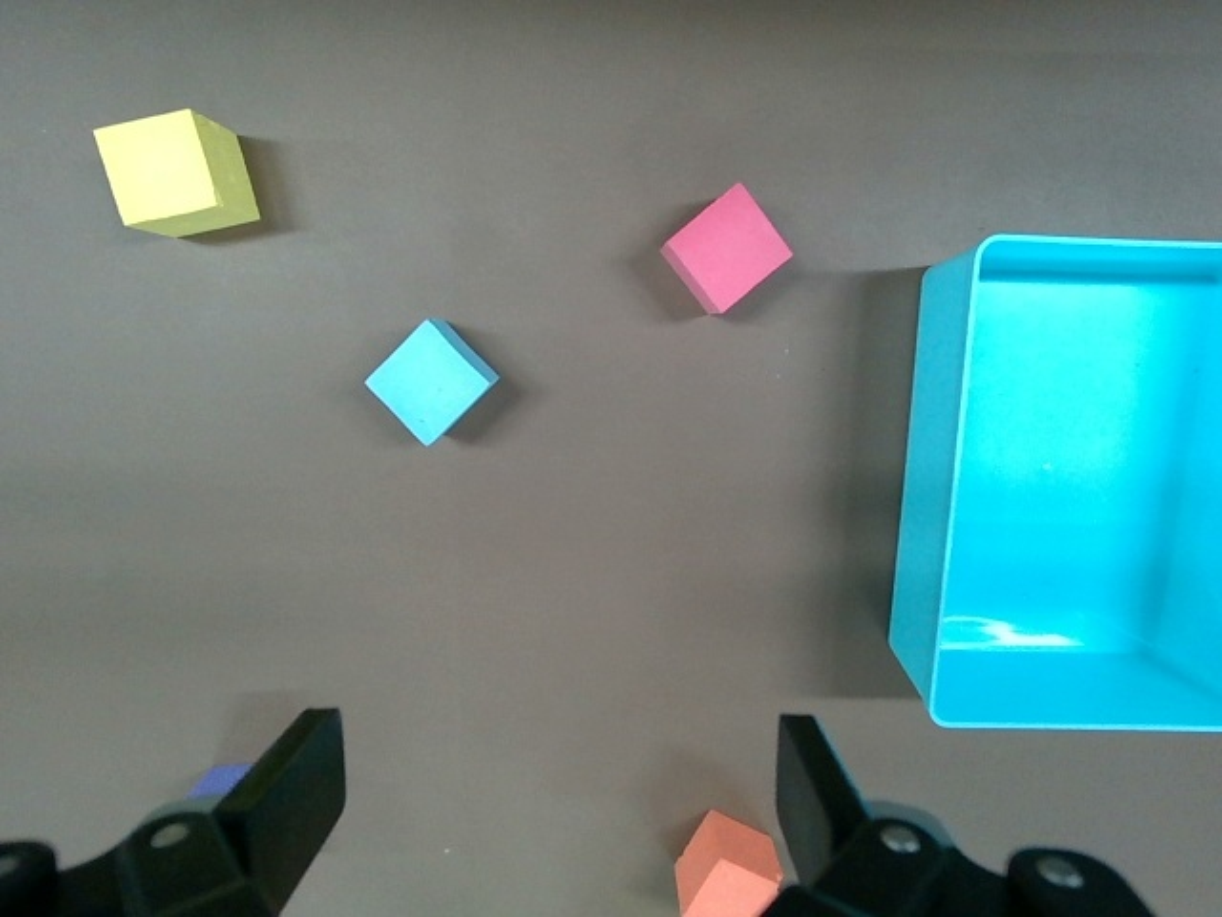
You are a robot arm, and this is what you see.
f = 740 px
check: width of the blue block at (434,377) < 130 mm?
=> yes
teleop here, will the pink-red cube at (728,249) fit between the pads at 100 mm open?
=> yes
Tell me the distance from the viewpoint to the blue block at (434,377). (Unit: mm) Reply in plain English.
=> The camera is separated from the blue block at (434,377) by 493 mm.
